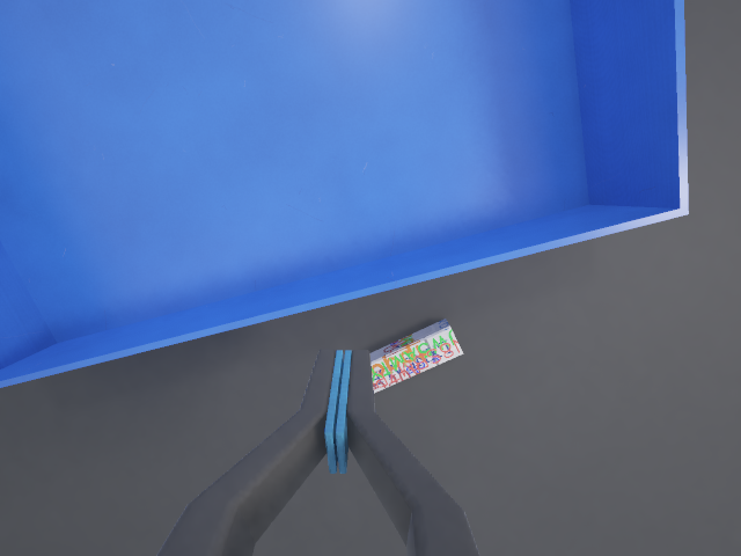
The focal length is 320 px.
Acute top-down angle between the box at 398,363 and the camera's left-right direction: 27 deg
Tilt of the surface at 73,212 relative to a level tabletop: 0 deg
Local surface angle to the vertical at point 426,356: 90 deg
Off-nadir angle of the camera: 15 deg
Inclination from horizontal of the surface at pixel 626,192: 90 deg
